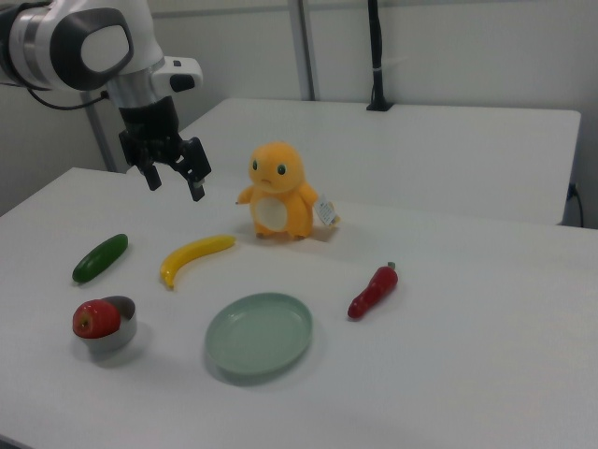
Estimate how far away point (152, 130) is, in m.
0.795
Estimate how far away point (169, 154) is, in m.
0.834
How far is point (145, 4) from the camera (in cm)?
72.6
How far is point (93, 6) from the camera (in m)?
0.663
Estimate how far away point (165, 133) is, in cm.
80.6
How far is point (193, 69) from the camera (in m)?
0.774
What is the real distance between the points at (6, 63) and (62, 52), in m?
0.095
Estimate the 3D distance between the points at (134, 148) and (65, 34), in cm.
27.0
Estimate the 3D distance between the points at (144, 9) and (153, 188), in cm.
29.3
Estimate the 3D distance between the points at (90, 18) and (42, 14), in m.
0.055
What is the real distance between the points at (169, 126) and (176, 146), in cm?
3.0
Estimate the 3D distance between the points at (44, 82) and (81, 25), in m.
0.087
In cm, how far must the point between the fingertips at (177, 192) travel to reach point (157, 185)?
4.3
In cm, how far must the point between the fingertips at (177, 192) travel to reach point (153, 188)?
4.4
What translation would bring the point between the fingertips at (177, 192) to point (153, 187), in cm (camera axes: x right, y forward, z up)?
-4.1, 1.4, 0.8
